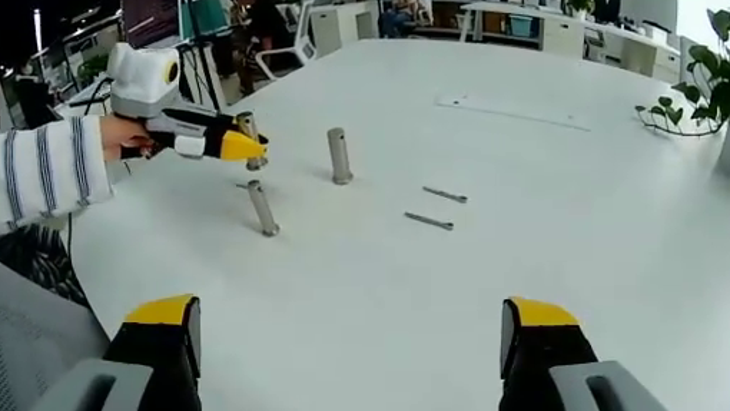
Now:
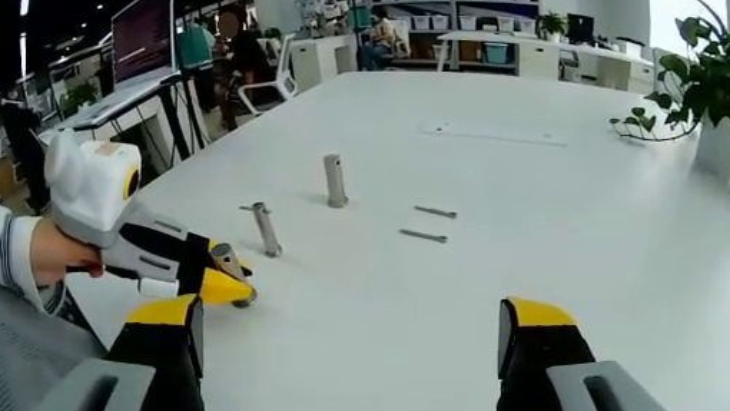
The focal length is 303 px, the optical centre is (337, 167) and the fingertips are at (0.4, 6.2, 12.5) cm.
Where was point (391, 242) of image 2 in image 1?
[395, 225]
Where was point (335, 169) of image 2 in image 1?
[339, 144]
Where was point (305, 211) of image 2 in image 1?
[308, 187]
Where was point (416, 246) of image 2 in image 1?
[421, 231]
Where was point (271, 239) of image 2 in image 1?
[267, 219]
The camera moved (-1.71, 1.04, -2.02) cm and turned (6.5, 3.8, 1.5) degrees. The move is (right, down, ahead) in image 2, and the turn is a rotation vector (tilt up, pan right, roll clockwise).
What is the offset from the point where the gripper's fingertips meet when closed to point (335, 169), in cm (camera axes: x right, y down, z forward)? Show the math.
Same point in image 1: (339, 144)
Lens distortion: small
With the camera's turn undone = (339, 144) rotated by (-6.5, -3.8, -1.5) degrees = (319, 179)
Parallax in x = 319 - 335 = -16 px
Pixels from centre = 319 - 337 = -18 px
Depth = (focal length × move right - pixels from centre × move ahead) / parallax = (303 × (-1.71) - (-18) × (-2.02)) / (-16) = (-518.13 - 36.36) / (-16) = -554.49 / (-16) = 34.7 cm
Right of the camera = (x - centre x) × depth / focal length = (335 - 337) × 34.7 / 303 = -0.2 cm
Down from the camera = (y - centre y) × depth / focal length = (169 - 167) × 34.7 / 303 = 0.2 cm
Offset = (right, down, depth) - fingertips = (-0.2, 0.2, 34.7) - (0.4, 6.2, 12.5) = (-0.6, -6.0, 22.2) cm
If I closed now, would that point be between the fingertips? no
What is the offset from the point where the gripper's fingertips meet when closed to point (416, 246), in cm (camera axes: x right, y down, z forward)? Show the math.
Same point in image 1: (421, 231)
Lens distortion: too large to triangulate
Estimated depth ≈ 29.5 cm
Right of the camera ≈ 8.0 cm
Down from the camera ≈ 8.1 cm
Offset = (right, down, depth) - fingertips = (8.0, 8.1, 29.5) - (0.4, 6.2, 12.5) = (7.6, 1.9, 17.0) cm
If I closed now, would that point be between the fingertips? no
